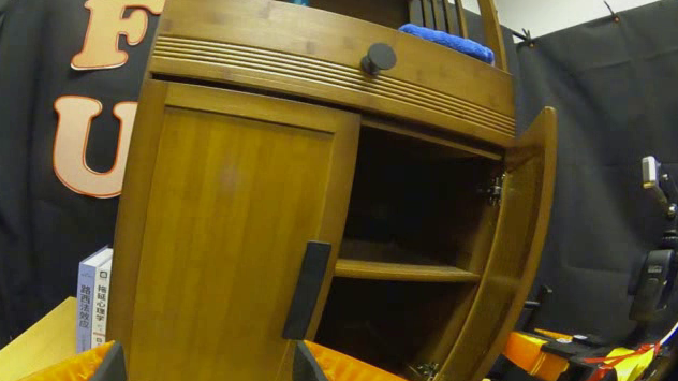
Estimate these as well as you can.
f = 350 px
Guess how far the point at x=12, y=349 is from the lens. In inches, please. Roughly is fine. -> 15
Between the point at x=386, y=114 and the point at x=454, y=150, which is at greater depth? -> point at x=454, y=150
What depth does the camera see the point at x=116, y=295 at, in inches? Roughly is fine. -> 14
Work out whether the point at x=21, y=13 or the point at x=342, y=176 is the more distant one. -> point at x=21, y=13
Measure how far the point at x=116, y=295 and the point at x=454, y=150 are from each other. In inches, please. Roughly is fine. -> 22
